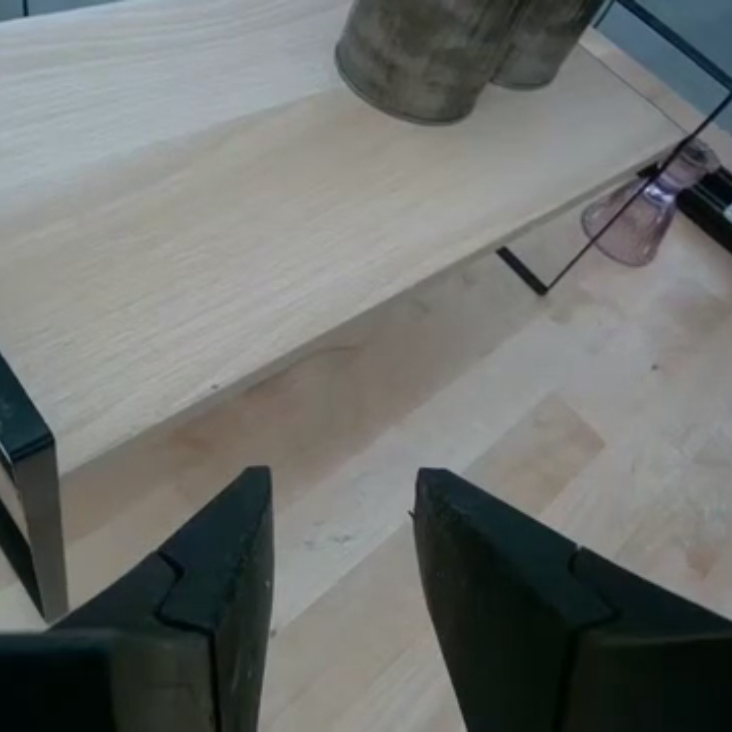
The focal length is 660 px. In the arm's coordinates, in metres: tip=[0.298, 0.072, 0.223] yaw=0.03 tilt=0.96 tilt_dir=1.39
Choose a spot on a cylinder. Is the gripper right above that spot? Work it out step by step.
Cylinder: pixel (423, 47)
Going straight down, the gripper lands at: (149, 688)
Offset right in the image ≈ 0.067 m
Offset up in the image ≈ 0.231 m
Image right, in the arm's axes = (cos(yaw), sin(yaw)) = (cos(0.03), sin(0.03)) = (1.000, 0.030)
Image up, in the arm's axes = (-sin(yaw), cos(yaw)) = (-0.030, 1.000)
Move = offset right * image right + offset up * image up = 0.067 * (1.000, 0.030) + 0.231 * (-0.030, 1.000) = (0.060, 0.233) m
Goal = tip + move = (0.298, 0.072) + (0.060, 0.233) = (0.358, 0.305) m
Distance to move = sqrt(0.060^2 + 0.233^2) = 0.241 m
Lined up (within 0.02 m)? 0.241 >= 0.02, so no
